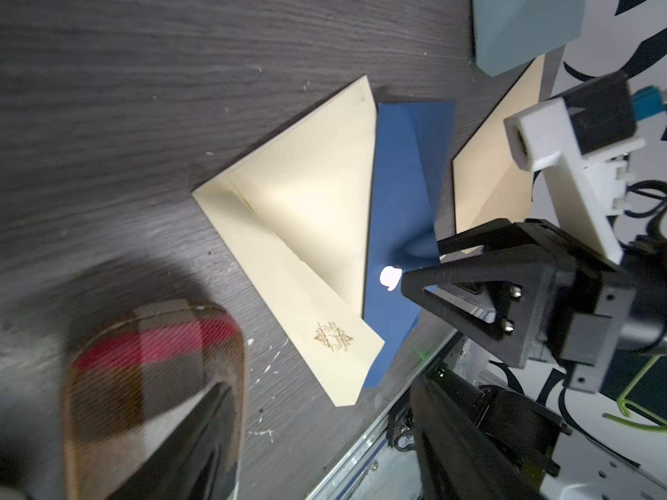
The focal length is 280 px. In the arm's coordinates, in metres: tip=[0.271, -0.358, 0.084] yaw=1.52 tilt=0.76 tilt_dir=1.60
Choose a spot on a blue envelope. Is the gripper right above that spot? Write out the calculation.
Blue envelope: at (416, 126)
Spot straight below the gripper: (229, 309)
Error right in the image ≈ 0.143 m
Error up in the image ≈ 0.074 m
Image right, in the arm's axes = (cos(yaw), sin(yaw)) = (cos(1.52), sin(1.52)) = (0.051, 0.999)
Image up, in the arm's axes = (-sin(yaw), cos(yaw)) = (-0.999, 0.051)
Move = error right · image right + error up · image up = 0.143 · (0.051, 0.999) + 0.074 · (-0.999, 0.051) = (-0.067, 0.147) m
Goal = tip + move = (0.271, -0.358) + (-0.067, 0.147) = (0.204, -0.211) m
Distance to move = √((-0.067)² + 0.147²) = 0.162 m
Lined up (within 0.02 m)? 0.162 ≥ 0.02, so no
